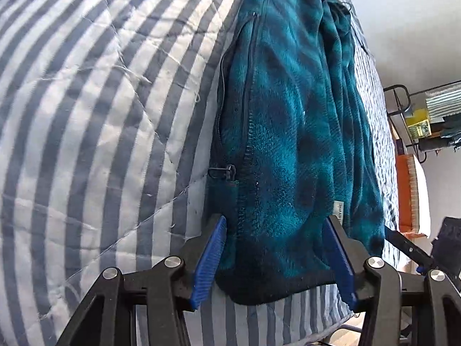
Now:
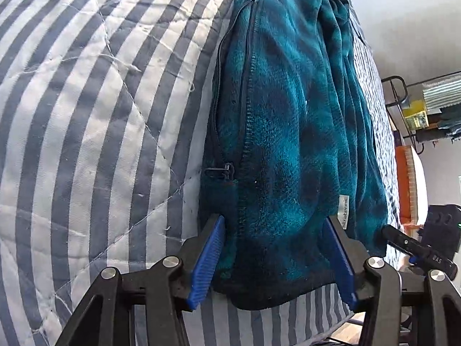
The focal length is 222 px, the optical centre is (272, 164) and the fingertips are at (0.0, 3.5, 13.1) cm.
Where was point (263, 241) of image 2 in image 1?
[263, 242]
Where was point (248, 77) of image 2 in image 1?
[250, 88]
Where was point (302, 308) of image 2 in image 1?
[296, 308]
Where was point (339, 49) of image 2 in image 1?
[338, 60]
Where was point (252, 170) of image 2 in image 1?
[253, 172]
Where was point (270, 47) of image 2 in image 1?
[270, 61]
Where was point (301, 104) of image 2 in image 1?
[299, 114]
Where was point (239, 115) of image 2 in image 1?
[241, 122]
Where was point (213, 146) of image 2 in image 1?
[216, 152]
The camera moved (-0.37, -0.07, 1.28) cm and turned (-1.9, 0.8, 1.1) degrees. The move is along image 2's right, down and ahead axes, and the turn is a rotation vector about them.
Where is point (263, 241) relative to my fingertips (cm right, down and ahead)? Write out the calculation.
Match in image 1: (263, 242)
Lens distortion: small
Corrected for the turn = (263, 242) rotated by (1.9, -0.8, -1.1) degrees = (261, 234)
Disparity in y = 234 - 241 = -7 px, too small to triangulate
Depth ~ 11.8 cm
Right of the camera ~ -0.5 cm
Down from the camera ~ 4.3 cm
From the fingertips = (right, down, depth) - fingertips = (-0.5, 4.3, 11.8) - (0.0, 3.5, 13.1) = (-0.5, 0.8, -1.3) cm
Between the fingers? yes
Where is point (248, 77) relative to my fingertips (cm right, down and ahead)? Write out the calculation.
Match in image 1: (250, 88)
Lens distortion: small
Corrected for the turn = (250, 88) rotated by (1.9, -0.8, -1.1) degrees = (245, 80)
Disparity in x = 245 - 248 = -3 px, too small to triangulate
Depth ~ 13.3 cm
Right of the camera ~ -1.5 cm
Down from the camera ~ -5.6 cm
From the fingertips = (right, down, depth) - fingertips = (-1.5, -5.6, 13.3) - (0.0, 3.5, 13.1) = (-1.5, -9.1, 0.2) cm
Between the fingers? no
